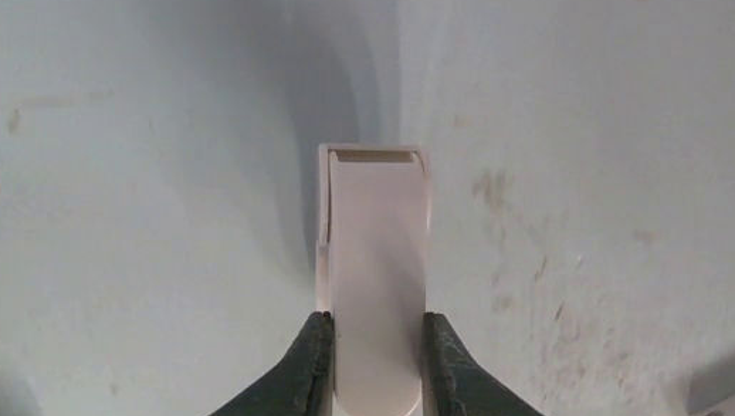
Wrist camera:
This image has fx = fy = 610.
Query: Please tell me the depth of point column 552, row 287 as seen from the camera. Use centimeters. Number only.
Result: 20.2
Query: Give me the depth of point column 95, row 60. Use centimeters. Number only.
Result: 16.9
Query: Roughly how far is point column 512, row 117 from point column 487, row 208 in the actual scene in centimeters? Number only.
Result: 2.9
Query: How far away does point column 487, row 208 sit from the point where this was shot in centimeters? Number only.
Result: 19.1
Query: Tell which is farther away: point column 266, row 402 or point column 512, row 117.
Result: point column 512, row 117
